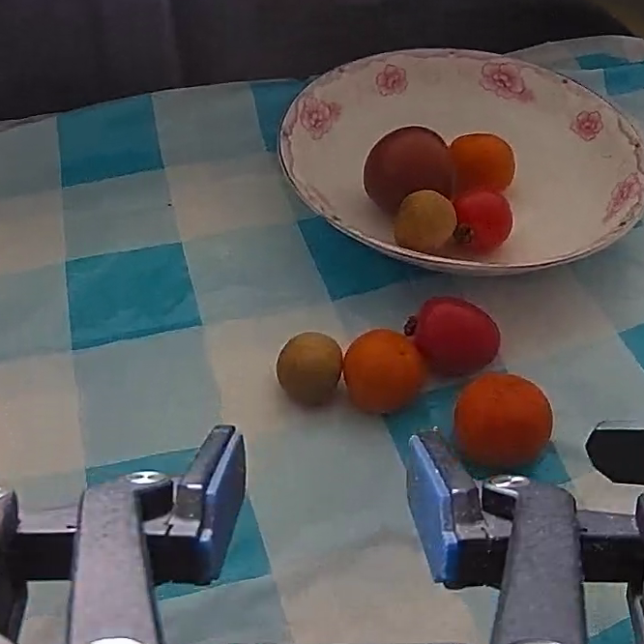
Which side of the red fruit at (457, 336) do I nudge, left or right, so it ends up farther from the middle of the image?
Answer:
Left.
Does moving the yellow-green fruit at (307, 369) leftward, as the camera sees it, eat into the gap between it and the red fruit at (457, 336)?
Answer:
No.
If I poke the white flowered bowl at (594, 176) on its left side, will it slide toward the centre of the photo?
Answer:
No.
